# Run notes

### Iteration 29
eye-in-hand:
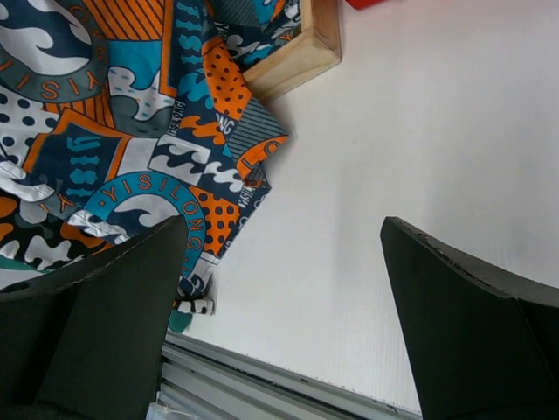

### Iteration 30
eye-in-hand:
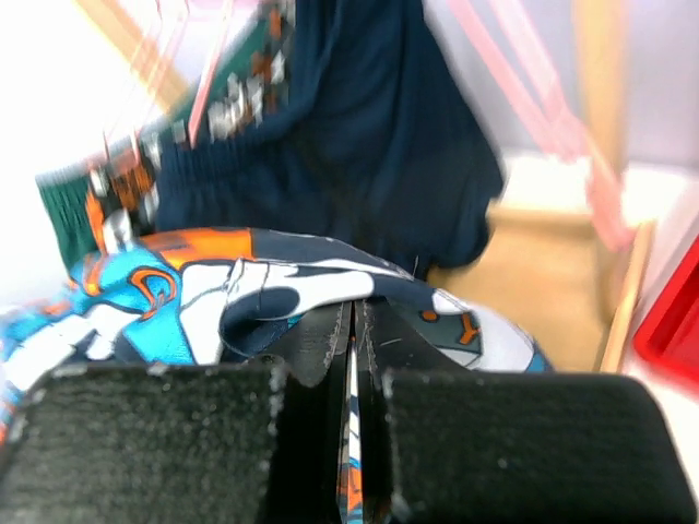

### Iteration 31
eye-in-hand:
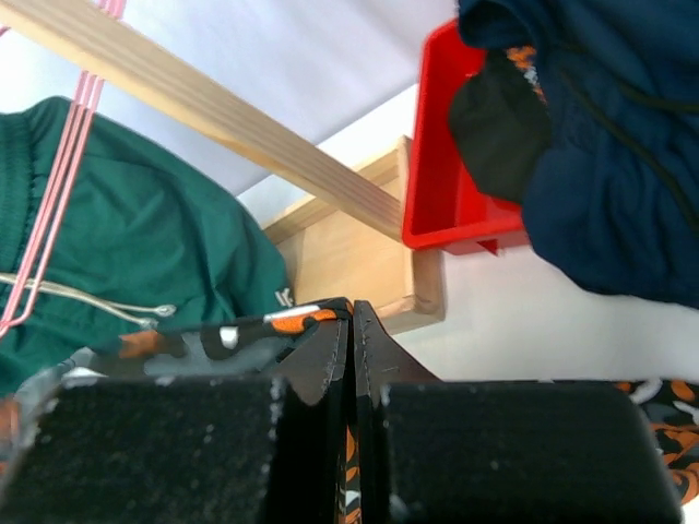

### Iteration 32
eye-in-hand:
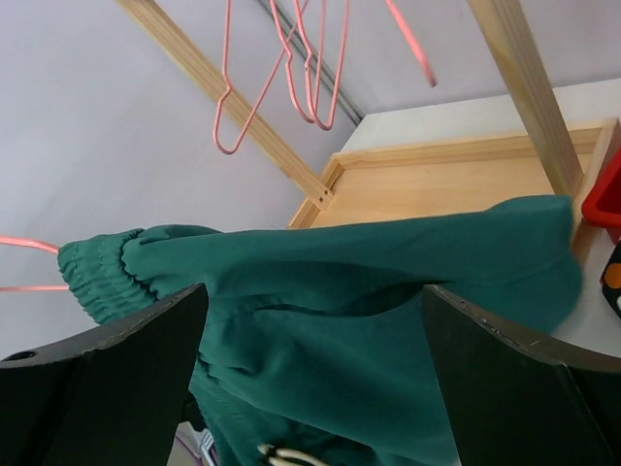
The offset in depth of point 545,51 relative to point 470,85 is -152 mm.
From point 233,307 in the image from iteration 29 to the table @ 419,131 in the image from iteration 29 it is 295 mm.
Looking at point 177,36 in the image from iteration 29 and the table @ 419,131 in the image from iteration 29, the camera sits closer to the table @ 419,131 in the image from iteration 29.
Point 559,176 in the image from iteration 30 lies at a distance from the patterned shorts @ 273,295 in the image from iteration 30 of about 659 mm.
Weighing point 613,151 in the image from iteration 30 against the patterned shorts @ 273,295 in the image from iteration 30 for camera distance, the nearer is the patterned shorts @ 273,295 in the image from iteration 30.
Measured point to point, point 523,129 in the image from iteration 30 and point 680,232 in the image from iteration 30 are 262 mm apart.
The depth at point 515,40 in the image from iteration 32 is 325 mm.
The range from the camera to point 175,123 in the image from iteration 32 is 806 mm.
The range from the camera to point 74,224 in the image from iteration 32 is 730 mm.
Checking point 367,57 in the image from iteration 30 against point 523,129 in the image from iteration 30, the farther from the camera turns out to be point 523,129 in the image from iteration 30.
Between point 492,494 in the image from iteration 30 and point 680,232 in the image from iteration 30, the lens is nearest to point 492,494 in the image from iteration 30.
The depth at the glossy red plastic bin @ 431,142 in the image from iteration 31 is 500 mm.
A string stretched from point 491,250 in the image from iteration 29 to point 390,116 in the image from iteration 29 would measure 156 mm.
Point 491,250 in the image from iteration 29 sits 253 mm from the camera.
